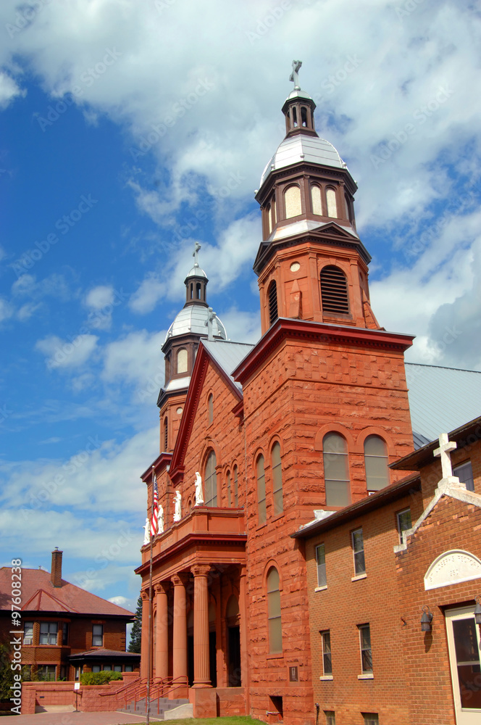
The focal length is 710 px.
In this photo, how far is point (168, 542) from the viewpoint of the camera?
34.8 m

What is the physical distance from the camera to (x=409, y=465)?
1633 centimetres

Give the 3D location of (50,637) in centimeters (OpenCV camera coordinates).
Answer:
(-1381, 1997, 5162)

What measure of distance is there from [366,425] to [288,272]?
769 cm

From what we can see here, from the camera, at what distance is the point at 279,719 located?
82.6 ft

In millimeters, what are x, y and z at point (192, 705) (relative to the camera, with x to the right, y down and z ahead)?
(-1825, 12964, 26922)

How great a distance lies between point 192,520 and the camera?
98.8 feet

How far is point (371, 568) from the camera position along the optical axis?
2027 centimetres

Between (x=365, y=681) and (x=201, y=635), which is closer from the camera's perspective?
(x=365, y=681)

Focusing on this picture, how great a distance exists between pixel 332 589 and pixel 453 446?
10187mm

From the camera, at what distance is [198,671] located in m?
28.0

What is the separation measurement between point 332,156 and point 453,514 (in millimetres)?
24106

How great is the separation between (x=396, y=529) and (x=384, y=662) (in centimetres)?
360

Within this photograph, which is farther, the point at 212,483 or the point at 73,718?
the point at 212,483

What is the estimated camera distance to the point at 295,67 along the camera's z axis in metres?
37.4

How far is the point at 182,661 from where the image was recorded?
3005cm

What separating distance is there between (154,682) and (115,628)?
24782 mm

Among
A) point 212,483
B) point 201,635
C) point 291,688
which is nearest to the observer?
point 291,688

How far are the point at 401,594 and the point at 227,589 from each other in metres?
19.3

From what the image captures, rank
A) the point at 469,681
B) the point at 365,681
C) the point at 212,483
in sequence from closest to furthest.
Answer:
the point at 469,681, the point at 365,681, the point at 212,483

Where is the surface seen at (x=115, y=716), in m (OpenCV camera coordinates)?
(-5.57, 15.78, 31.70)

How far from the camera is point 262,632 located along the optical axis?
2697cm
